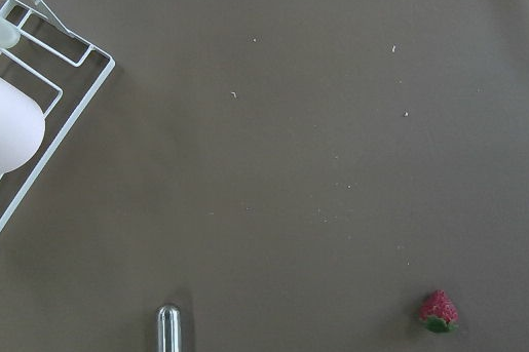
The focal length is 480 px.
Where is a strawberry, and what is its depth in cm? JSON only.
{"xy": [439, 315], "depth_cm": 42.8}
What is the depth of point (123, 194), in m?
0.472
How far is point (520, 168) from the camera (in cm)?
47.8
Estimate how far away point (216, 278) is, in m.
0.456
